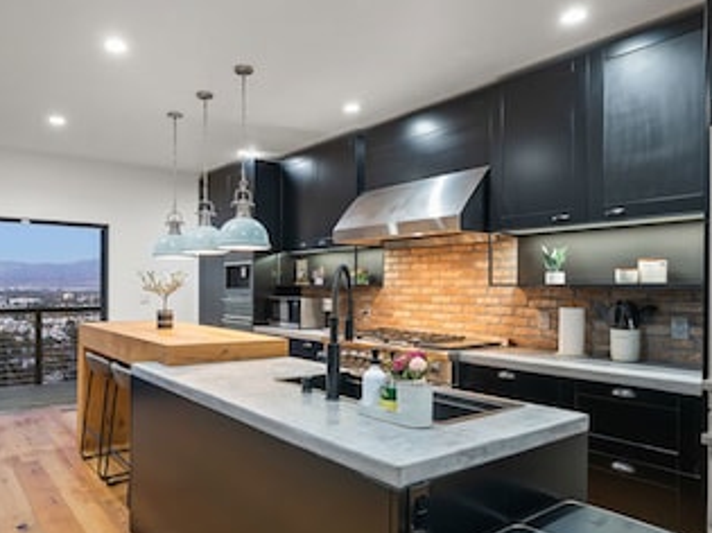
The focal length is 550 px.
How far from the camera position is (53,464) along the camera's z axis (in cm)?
354

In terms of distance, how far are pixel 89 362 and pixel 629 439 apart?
3.30 m

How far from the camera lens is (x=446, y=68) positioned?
3694 millimetres

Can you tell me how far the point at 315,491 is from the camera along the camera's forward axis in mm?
1495

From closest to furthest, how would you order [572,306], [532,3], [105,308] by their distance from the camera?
[532,3] → [572,306] → [105,308]

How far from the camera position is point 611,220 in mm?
3264

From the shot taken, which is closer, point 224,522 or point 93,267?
point 224,522

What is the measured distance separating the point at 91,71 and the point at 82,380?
228 cm

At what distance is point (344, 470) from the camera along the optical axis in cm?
141

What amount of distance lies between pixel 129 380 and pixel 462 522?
212 centimetres

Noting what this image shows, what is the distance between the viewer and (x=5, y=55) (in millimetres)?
3081

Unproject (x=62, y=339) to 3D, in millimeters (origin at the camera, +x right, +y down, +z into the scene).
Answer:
(-3485, 871, 5888)

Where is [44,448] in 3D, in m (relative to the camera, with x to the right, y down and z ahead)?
(-2.47, 1.44, 3.86)

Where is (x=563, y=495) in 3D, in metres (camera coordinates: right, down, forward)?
(0.62, 0.72, 1.78)

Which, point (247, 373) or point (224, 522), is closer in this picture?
point (224, 522)

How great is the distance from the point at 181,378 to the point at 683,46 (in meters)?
2.88

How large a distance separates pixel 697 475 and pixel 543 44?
235cm

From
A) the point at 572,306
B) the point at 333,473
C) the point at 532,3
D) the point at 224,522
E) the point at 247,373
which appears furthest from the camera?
the point at 572,306

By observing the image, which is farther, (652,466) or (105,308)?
(105,308)

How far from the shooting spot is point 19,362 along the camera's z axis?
5.67 m

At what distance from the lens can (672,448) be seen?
2.72m

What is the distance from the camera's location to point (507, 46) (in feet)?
11.2

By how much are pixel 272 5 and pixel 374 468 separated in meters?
2.35
